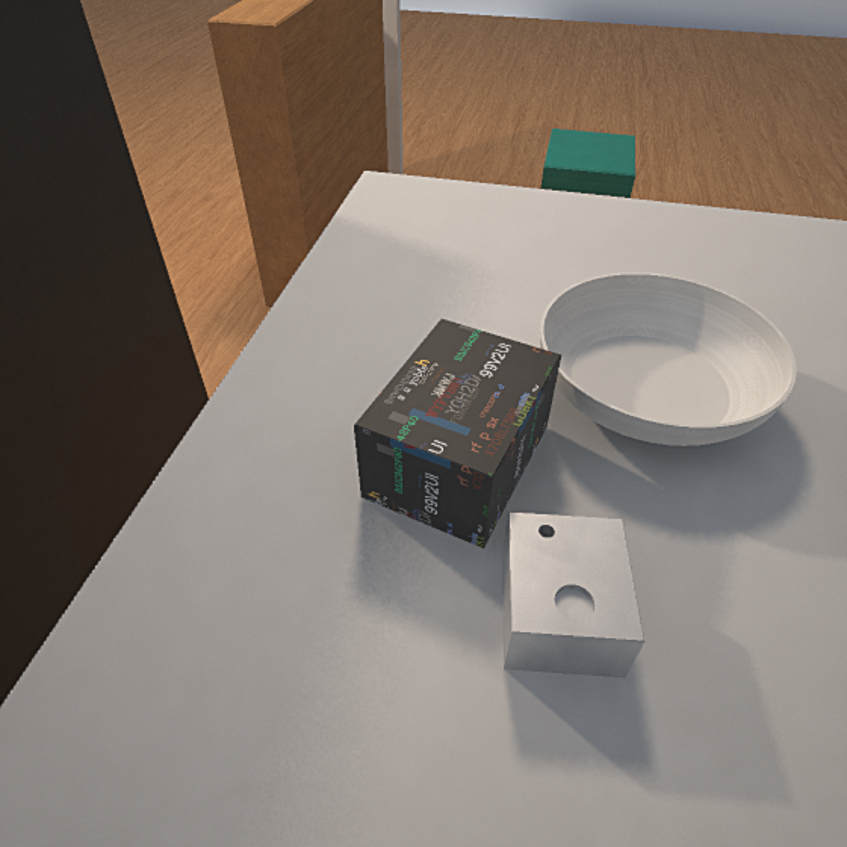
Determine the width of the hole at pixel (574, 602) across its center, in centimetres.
2 cm
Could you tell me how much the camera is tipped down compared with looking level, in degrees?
45°
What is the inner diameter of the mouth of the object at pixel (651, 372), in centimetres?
17 cm
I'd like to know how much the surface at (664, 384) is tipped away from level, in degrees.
0°
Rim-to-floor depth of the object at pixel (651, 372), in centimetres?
4 cm
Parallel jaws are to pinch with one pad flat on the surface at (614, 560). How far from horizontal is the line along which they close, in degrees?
90°
